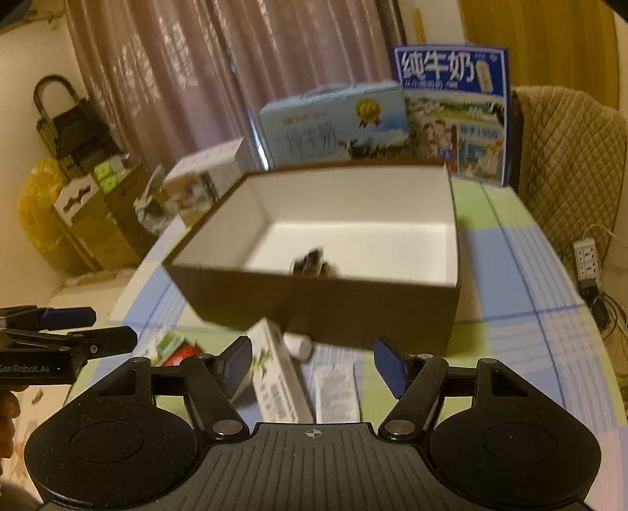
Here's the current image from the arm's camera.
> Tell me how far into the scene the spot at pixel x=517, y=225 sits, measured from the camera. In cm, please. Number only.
39.9
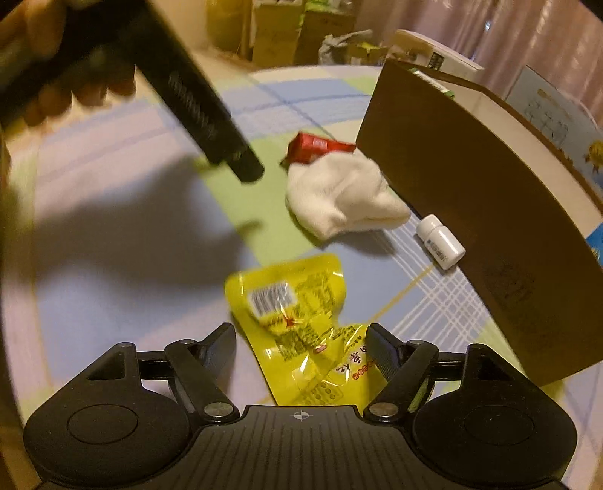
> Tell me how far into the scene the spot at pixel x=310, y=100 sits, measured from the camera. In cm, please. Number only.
36.8
